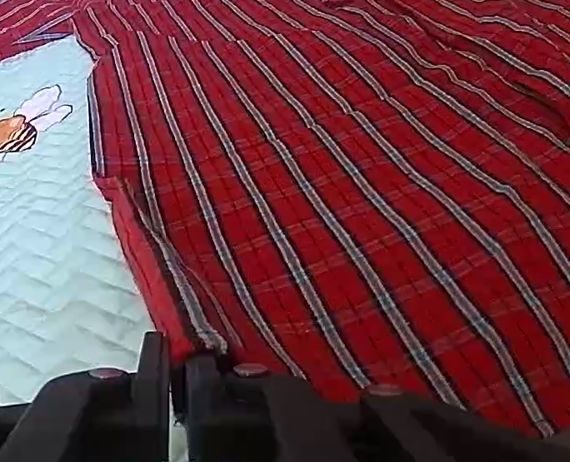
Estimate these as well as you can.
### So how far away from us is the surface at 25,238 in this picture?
Around 343 mm.

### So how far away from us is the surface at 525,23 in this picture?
Around 400 mm.

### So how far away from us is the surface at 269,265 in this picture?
Around 257 mm.

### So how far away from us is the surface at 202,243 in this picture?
Around 282 mm.

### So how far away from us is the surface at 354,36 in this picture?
Around 443 mm.

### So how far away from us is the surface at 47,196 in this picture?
Around 377 mm.

